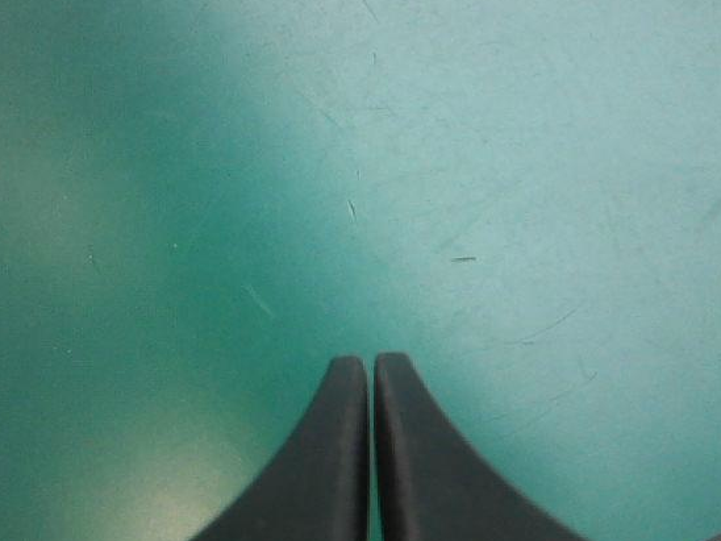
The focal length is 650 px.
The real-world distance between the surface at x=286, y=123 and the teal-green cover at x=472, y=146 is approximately 0.084 m.
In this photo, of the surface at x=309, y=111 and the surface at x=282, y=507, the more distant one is the surface at x=309, y=111.
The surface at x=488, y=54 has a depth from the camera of 0.284 m.
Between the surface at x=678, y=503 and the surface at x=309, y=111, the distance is 0.215 m.
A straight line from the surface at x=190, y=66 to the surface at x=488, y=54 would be 0.137 m long.
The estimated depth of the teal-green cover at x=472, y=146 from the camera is 0.278 m.
